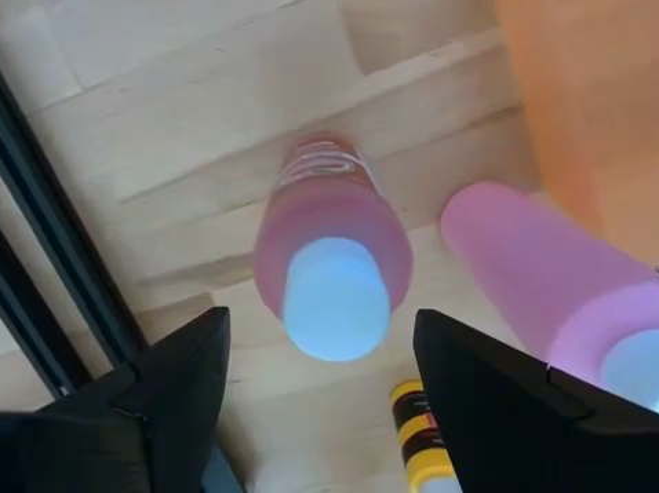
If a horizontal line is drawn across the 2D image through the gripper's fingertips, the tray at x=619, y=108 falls above it.
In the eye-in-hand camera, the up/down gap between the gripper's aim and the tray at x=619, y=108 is 1.8 inches up.
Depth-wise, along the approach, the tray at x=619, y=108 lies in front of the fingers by 6.1 inches.
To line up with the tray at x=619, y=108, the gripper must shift right.
